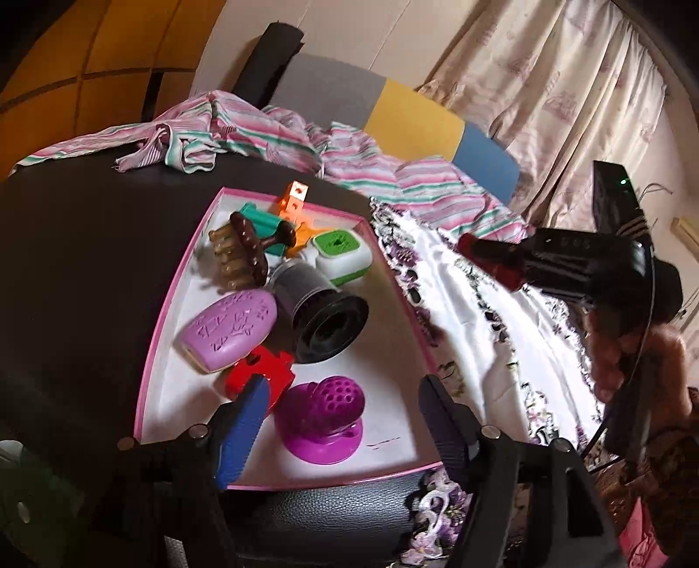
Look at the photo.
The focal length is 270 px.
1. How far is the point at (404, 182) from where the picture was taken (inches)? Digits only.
29.2
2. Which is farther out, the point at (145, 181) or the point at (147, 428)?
point at (145, 181)
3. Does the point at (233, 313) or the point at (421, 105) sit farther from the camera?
point at (421, 105)
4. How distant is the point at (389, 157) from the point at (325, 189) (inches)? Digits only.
22.9
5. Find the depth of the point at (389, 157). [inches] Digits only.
34.4
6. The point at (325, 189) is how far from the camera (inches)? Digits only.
17.6
